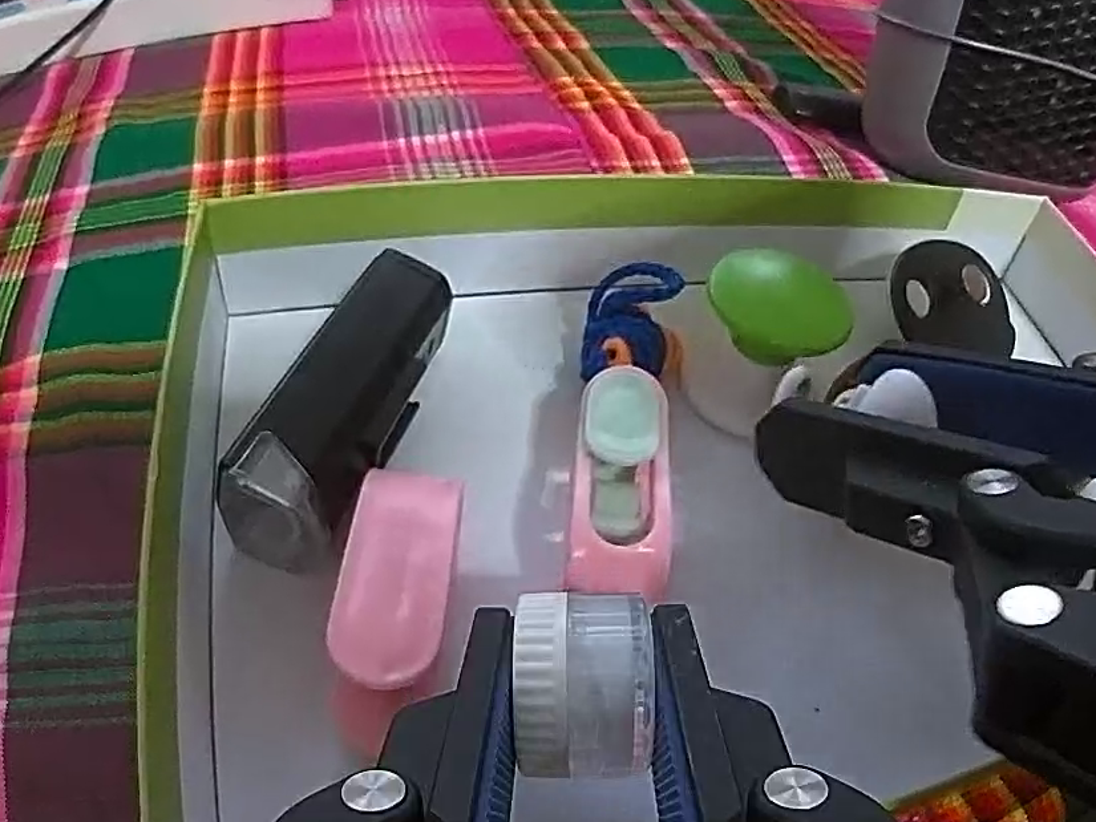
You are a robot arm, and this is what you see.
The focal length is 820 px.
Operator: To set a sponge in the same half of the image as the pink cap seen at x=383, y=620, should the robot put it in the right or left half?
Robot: Left
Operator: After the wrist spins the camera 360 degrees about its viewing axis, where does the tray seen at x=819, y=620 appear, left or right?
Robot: Right
